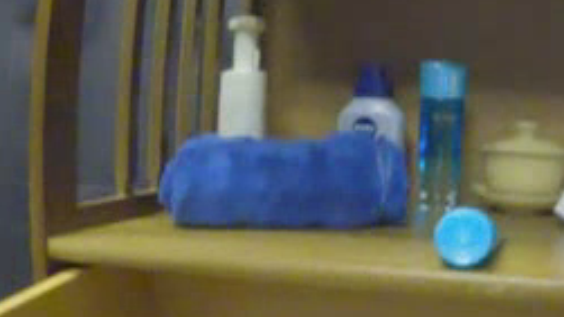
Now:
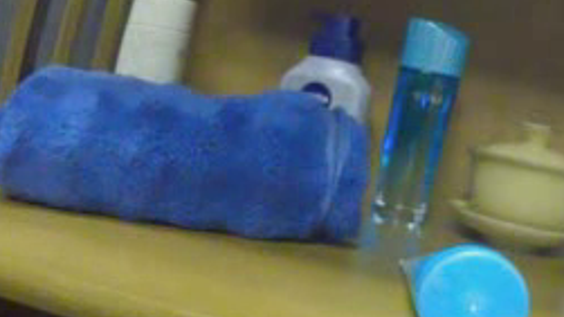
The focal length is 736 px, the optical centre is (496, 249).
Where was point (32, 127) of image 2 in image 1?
[194, 182]
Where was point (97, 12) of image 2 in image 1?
[199, 87]
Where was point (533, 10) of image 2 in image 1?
[512, 35]
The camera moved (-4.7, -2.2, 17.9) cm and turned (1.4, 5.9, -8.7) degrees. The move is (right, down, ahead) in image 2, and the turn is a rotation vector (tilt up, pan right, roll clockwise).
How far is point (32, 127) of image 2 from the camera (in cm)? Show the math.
In image 1: (194, 182)
Lens distortion: too large to triangulate
Estimated depth ≈ 24.6 cm
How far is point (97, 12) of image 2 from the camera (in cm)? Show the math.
In image 1: (199, 87)
Lens distortion: too large to triangulate
Estimated depth ≈ 37.2 cm
